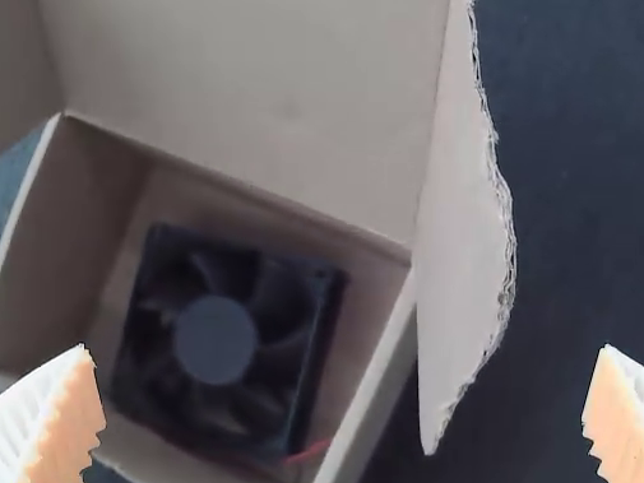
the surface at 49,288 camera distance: 32.0 cm
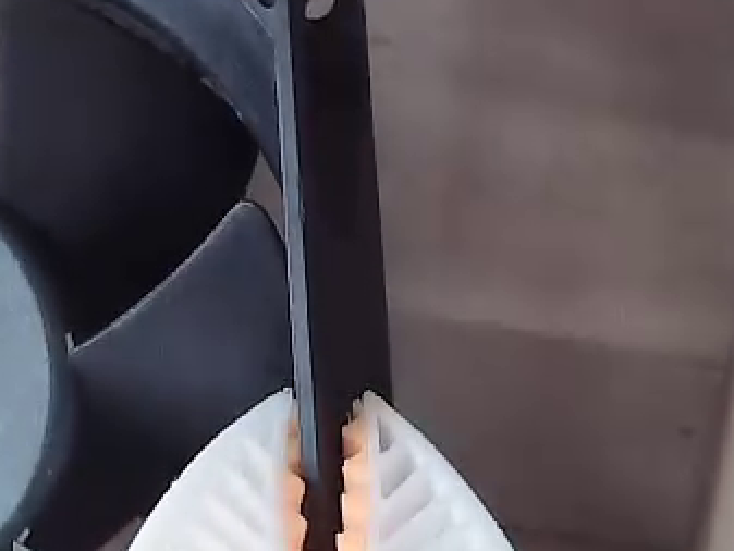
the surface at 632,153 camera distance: 16.6 cm
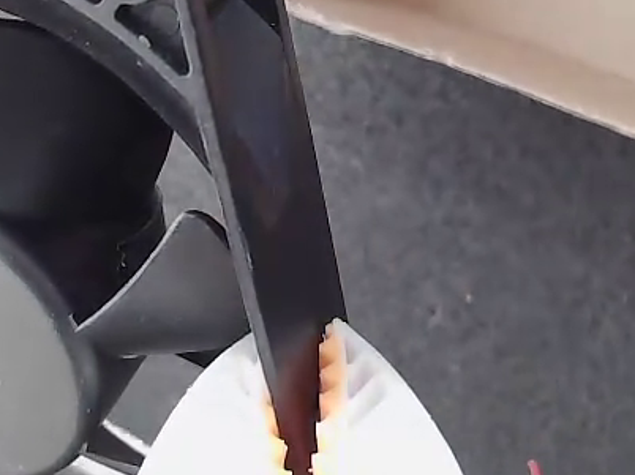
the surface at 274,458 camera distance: 11.7 cm
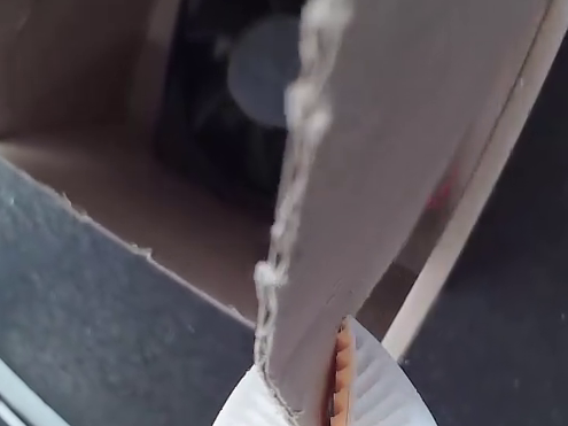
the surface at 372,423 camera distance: 11.3 cm
